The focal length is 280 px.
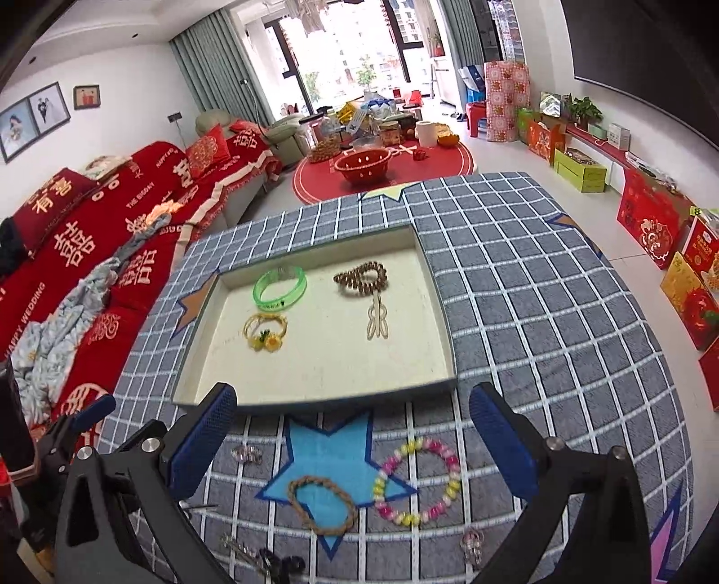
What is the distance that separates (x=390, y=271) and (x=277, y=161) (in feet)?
7.595

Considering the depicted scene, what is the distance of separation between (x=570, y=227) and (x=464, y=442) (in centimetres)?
33.1

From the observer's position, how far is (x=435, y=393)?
0.674 feet

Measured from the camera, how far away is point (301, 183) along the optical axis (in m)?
0.962

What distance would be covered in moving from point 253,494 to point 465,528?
0.589 ft

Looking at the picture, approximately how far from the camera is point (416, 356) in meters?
0.247

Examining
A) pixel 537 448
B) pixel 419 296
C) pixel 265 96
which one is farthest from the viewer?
pixel 265 96

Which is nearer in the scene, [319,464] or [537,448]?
[537,448]

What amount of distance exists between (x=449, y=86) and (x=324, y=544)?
4.250 meters

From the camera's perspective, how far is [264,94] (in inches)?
95.80

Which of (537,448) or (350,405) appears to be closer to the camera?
(537,448)

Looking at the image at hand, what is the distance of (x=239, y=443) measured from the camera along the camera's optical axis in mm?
233

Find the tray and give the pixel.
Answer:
(314, 397)

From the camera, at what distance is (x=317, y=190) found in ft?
2.849

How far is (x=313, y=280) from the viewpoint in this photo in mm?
354

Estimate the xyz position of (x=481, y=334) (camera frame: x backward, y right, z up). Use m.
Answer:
(-0.241, 0.123, -0.026)

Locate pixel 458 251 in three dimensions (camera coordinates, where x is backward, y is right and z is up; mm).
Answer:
(-324, 133, 69)

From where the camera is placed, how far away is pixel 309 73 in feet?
10.513

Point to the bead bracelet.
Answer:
(417, 481)
